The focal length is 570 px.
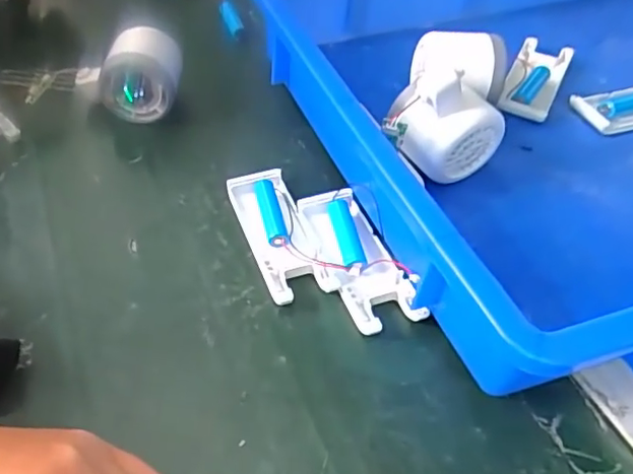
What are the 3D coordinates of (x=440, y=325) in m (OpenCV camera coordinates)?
(0.068, 0.049, 0.334)

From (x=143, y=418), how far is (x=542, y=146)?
334 mm

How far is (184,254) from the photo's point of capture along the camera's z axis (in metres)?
0.354

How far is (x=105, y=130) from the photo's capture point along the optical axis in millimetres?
426

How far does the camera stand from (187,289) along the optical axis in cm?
33.7

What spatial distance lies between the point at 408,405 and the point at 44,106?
14.05 inches

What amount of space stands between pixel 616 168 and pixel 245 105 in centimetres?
27.2

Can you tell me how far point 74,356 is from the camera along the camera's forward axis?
304mm

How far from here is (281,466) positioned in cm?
27.9

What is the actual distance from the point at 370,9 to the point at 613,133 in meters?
0.213

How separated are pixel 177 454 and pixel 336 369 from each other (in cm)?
9.6

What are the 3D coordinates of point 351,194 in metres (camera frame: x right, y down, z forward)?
(0.022, -0.029, 0.386)

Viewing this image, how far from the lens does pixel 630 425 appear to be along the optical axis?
31.2 centimetres

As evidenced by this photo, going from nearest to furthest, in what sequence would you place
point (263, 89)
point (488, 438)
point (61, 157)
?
point (488, 438), point (61, 157), point (263, 89)

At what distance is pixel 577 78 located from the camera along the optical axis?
19.57 inches

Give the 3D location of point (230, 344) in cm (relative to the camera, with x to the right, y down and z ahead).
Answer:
(-4.9, 6.1, 31.9)

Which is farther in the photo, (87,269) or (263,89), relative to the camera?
(263,89)

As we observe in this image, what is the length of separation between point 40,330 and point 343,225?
0.663 feet

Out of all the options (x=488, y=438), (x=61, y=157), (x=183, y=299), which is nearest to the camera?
(x=488, y=438)

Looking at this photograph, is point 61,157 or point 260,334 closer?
point 260,334

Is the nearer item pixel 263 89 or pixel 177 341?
pixel 177 341

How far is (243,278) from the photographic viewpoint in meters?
0.348

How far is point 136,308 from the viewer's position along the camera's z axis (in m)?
0.327
